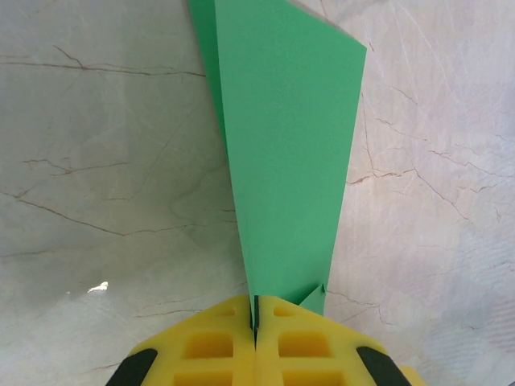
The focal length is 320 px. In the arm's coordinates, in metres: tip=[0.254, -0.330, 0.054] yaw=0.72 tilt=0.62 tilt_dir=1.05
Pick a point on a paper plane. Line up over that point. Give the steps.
Paper plane: at (286, 145)
Spot straight below the gripper: (202, 265)
Gap right in the picture ≈ 0.037 m
Gap up in the picture ≈ 0.044 m
Picture right, in the arm's axes = (cos(yaw), sin(yaw)) = (cos(0.72), sin(0.72)) = (0.752, 0.659)
Picture up, in the arm's axes = (-sin(yaw), cos(yaw)) = (-0.659, 0.752)
Move = gap right × picture right + gap up × picture up = 0.037 × (0.752, 0.659) + 0.044 × (-0.659, 0.752) = (-0.001, 0.057) m
Goal = tip + move = (0.254, -0.330) + (-0.001, 0.057) = (0.253, -0.273) m
Distance to move = √((-0.001)² + 0.057²) = 0.057 m
Lined up before the move (within 0.02 m)? 0.057 ≥ 0.02, so no
